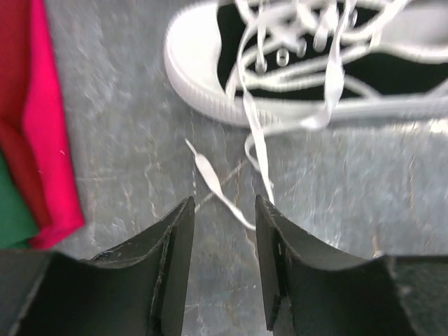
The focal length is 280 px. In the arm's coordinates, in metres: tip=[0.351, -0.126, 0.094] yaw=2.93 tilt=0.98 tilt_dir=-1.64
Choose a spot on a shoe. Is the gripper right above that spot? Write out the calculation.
Shoe: at (271, 68)
Going straight down, the gripper lands at: (245, 199)
Gap right in the image ≈ 0.024 m
Gap up in the image ≈ 0.093 m
Image right, in the arm's axes = (cos(yaw), sin(yaw)) = (cos(2.93), sin(2.93)) = (-0.978, 0.210)
Image up, in the arm's axes = (-sin(yaw), cos(yaw)) = (-0.210, -0.978)
Move = gap right × image right + gap up × image up = 0.024 × (-0.978, 0.210) + 0.093 × (-0.210, -0.978) = (-0.043, -0.086) m
Goal = tip + move = (0.351, -0.126) + (-0.043, -0.086) = (0.308, -0.212) m
Distance to move = √((-0.043)² + (-0.086)²) = 0.096 m
Lined up (within 0.02 m)? 0.096 ≥ 0.02, so no
